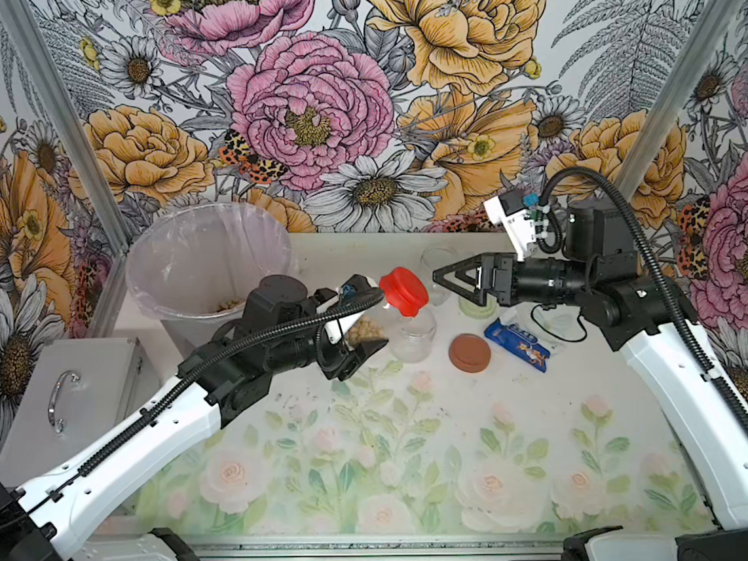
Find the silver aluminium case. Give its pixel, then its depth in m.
(66, 379), 0.770 m
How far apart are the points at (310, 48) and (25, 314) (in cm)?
70.9
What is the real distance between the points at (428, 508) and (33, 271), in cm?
82.2
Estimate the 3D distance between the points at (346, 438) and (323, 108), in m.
0.648
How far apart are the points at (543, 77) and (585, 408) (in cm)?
64.2
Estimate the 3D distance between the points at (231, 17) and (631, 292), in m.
0.778
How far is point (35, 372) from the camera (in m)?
0.819
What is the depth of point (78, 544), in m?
0.427
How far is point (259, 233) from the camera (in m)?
0.903
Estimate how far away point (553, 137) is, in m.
1.069
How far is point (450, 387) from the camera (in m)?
0.989
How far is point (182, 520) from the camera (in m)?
0.821
